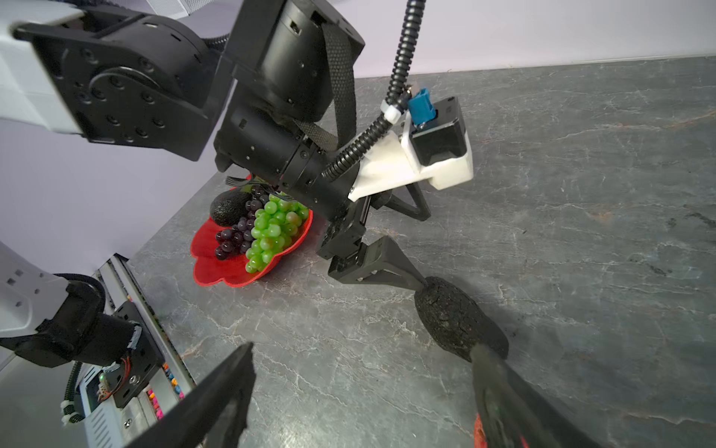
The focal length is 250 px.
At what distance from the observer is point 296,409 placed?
0.275 metres

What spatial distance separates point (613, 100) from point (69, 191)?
1032mm

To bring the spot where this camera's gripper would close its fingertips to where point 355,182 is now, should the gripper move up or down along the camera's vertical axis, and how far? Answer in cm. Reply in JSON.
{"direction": "up", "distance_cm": 7.5}

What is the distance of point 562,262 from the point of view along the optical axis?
26.6 centimetres

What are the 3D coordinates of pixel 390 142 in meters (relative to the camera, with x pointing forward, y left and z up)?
(0.186, -0.021, 0.051)

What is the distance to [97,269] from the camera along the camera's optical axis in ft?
2.022

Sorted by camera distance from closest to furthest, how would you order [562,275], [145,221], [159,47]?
[159,47] < [562,275] < [145,221]

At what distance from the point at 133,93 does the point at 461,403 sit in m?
0.329

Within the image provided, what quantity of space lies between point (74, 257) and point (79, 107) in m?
0.683

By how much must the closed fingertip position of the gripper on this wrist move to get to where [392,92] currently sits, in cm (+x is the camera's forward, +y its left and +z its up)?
(5.4, -1.9, 11.8)

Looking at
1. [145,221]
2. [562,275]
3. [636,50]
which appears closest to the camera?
[562,275]

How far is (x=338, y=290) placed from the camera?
341 millimetres

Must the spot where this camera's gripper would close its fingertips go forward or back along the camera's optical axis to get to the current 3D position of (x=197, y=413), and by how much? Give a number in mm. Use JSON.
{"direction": "back", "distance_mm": 31}

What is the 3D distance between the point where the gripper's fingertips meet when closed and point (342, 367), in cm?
21.9

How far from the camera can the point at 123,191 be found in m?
0.617

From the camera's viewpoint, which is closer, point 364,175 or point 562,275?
point 364,175

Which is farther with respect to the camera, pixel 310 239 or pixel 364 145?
pixel 310 239

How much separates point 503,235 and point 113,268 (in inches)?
33.06

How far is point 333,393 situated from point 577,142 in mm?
434

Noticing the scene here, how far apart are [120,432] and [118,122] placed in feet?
1.340

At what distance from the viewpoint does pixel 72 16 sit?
0.145 m

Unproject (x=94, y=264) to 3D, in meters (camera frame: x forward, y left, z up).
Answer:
(0.614, 0.655, -0.115)

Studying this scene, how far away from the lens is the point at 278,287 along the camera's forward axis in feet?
1.253

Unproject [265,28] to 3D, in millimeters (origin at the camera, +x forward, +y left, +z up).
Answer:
(147, 56, 102)

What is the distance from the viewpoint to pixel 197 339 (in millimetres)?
380

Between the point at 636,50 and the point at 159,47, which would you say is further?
the point at 636,50

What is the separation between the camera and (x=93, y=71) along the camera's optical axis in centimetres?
13.8
